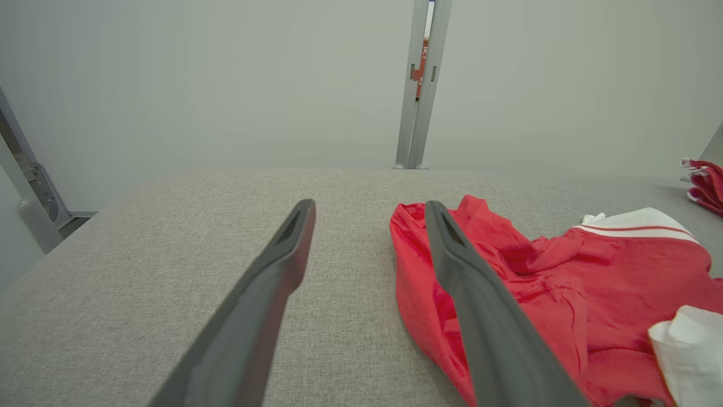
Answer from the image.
- How far is the point at (617, 196) from me, looking through this camera? [cm] A rough figure will do. Answer in JSON.
- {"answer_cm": 41}
- Along the viewing direction, how far away is the point at (346, 170)? [cm] A rough figure will do. Answer in JSON.
- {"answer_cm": 45}
- which of the point at (281, 303) and the point at (511, 201) does the camera see from farther away
Answer in JSON.
- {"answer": "point at (511, 201)"}
- camera to the point at (593, 215) distance pls
[cm] A rough figure will do. Answer in JSON.
- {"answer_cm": 35}
- Could you estimate how far the point at (486, 220) is from the camera? [cm] A rough figure will do. Answer in JSON.
- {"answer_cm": 27}
- Compute the depth of the point at (83, 101) in camera coordinates. [cm] A rough figure will do. Answer in JSON.
- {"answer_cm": 63}
- need distance the point at (593, 215) to the point at (83, 101)
[cm] A rough figure will do. Answer in JSON.
- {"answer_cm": 104}
